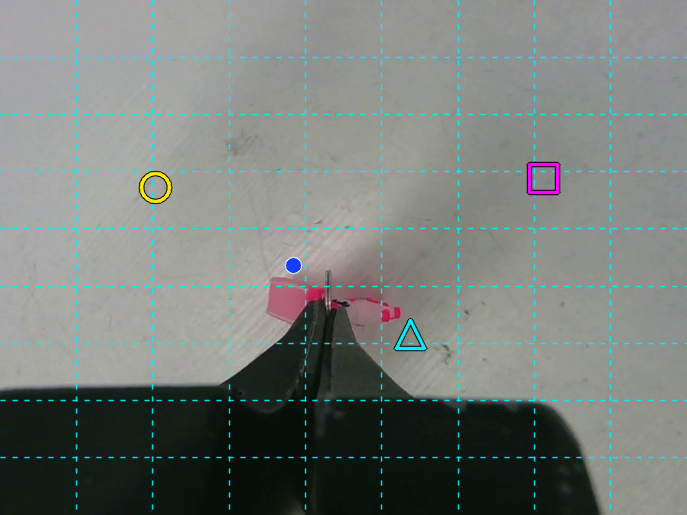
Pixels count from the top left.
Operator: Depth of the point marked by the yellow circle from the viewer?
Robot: That's 248mm.
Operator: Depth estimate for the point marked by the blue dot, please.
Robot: It's 247mm away.
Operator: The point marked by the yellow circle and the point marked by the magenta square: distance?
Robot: ~226mm
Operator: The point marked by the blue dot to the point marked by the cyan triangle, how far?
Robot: That's roughly 79mm.
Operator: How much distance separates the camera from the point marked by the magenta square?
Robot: That's 239mm.
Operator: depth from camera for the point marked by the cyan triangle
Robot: 245mm.
